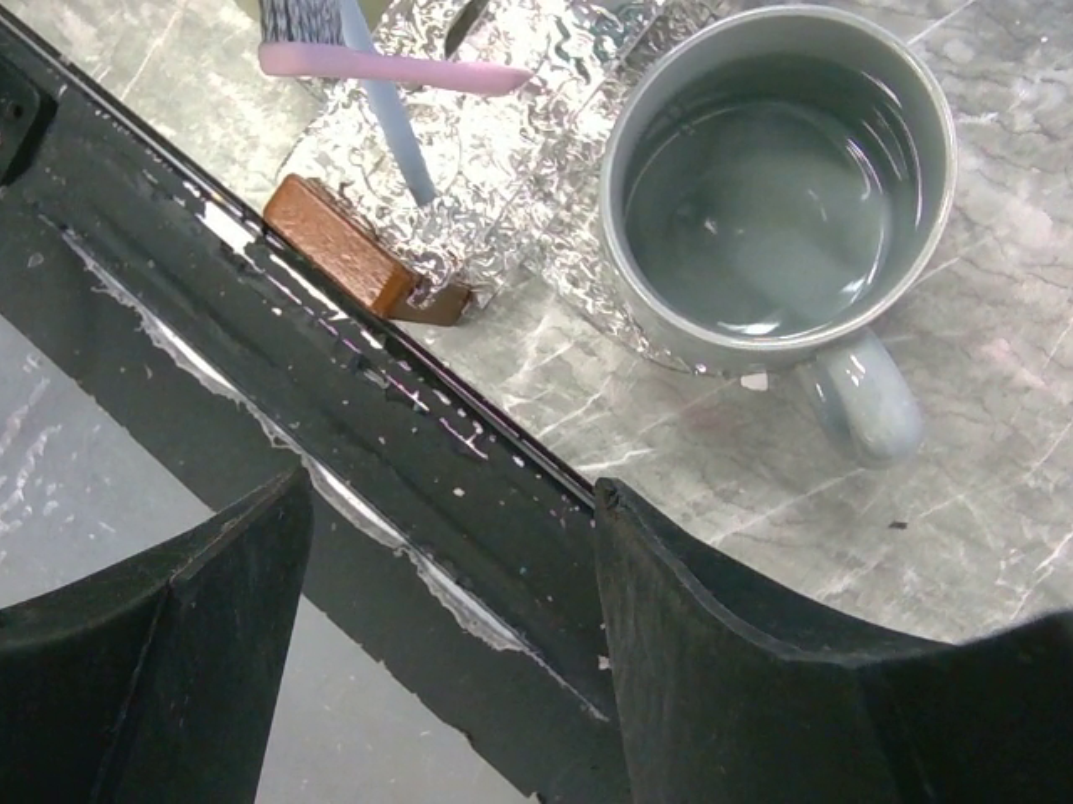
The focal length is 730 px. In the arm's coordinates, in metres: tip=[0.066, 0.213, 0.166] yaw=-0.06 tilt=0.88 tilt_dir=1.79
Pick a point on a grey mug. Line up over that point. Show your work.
Grey mug: at (780, 159)
Where the gripper would land: (587, 431)
Error right in the image ≈ 0.072 m
Error up in the image ≈ 0.101 m
Image right, in the arm's axes = (cos(yaw), sin(yaw)) = (cos(-0.06), sin(-0.06)) = (0.998, -0.060)
Image up, in the arm's axes = (-sin(yaw), cos(yaw)) = (0.060, 0.998)
Move = error right * image right + error up * image up = 0.072 * (0.998, -0.060) + 0.101 * (0.060, 0.998) = (0.078, 0.096) m
Goal = tip + move = (0.066, 0.213) + (0.078, 0.096) = (0.144, 0.309) m
Distance to move = sqrt(0.078^2 + 0.096^2) = 0.124 m
Lined up before moving (within 0.02 m)? 0.124 >= 0.02, so no
